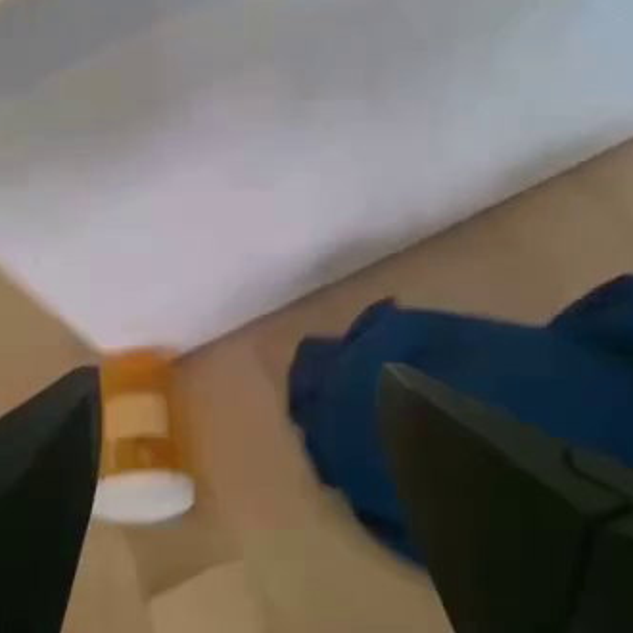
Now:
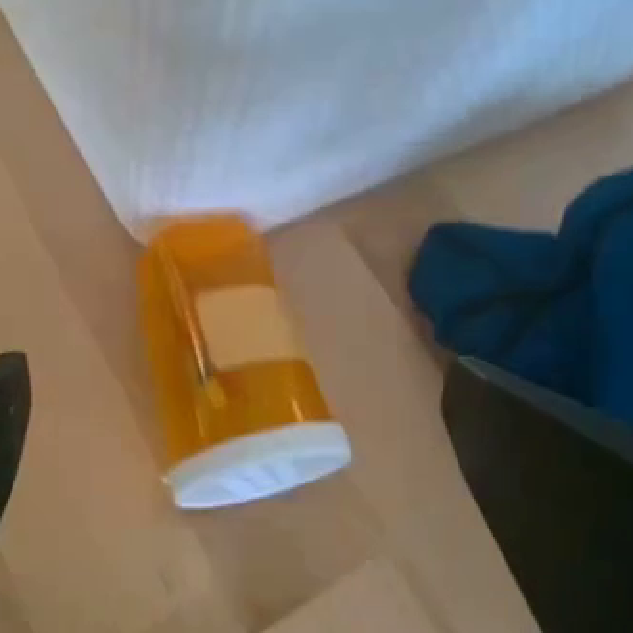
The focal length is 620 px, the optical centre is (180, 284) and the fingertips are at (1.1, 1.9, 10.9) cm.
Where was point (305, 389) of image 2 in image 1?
[164, 454]
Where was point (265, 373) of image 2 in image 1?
[136, 444]
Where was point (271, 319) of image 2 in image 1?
[153, 411]
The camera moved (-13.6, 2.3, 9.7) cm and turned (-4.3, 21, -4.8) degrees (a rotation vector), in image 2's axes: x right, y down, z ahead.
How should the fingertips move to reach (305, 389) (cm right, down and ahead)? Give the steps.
Same point in image 1: (164, 454)
Lens distortion: small
Without the rotation = (164, 454) rotated by (4.3, -21, 4.8) degrees = (-88, 405)
Disparity in x = -88 − 305 = -393 px
Pixels from centre = -88 − 180 = -268 px
Depth = (focal length × move right − pixels from centre × move ahead) ÷ disparity = (620 × (-13.6) − (-268) × 9.7) ÷ (-393) = (-8432 − (-2599.6)) ÷ (-393) = -5832.4 ÷ (-393) = 14.8 cm
Right of the camera = (x − centre x) × depth ÷ focal length = (305 − 180) × 14.8 ÷ 620 = 3.0 cm
Down from the camera = (y − centre y) × depth ÷ focal length = (389 − 284) × 14.8 ÷ 620 = 2.5 cm
From the fingertips = (right, down, depth) − fingertips = (3.0, 2.5, 14.8) − (1.1, 1.9, 10.9) = (1.9, 0.6, 3.9) cm
Between the fingers? no
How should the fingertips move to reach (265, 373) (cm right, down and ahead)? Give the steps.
Same point in image 1: (136, 444)
Lens distortion: small
Without the rotation = (136, 444) rotated by (4.3, -21, 4.8) degrees = (-120, 394)
Disparity in x = -120 − 265 = -385 px
Pixels from centre = -120 − 180 = -300 px
Depth = (focal length × move right − pixels from centre × move ahead) ÷ disparity = (620 × (-13.6) − (-300) × 9.7) ÷ (-385) = (-8432 − (-2910)) ÷ (-385) = -5522 ÷ (-385) = 14.3 cm
Right of the camera = (x − centre x) × depth ÷ focal length = (265 − 180) × 14.3 ÷ 620 = 2.0 cm
Down from the camera = (y − centre y) × depth ÷ focal length = (373 − 284) × 14.3 ÷ 620 = 2.1 cm
From the fingertips = (right, down, depth) − fingertips = (2.0, 2.1, 14.3) − (1.1, 1.9, 10.9) = (0.9, 0.2, 3.4) cm
Between the fingers? no
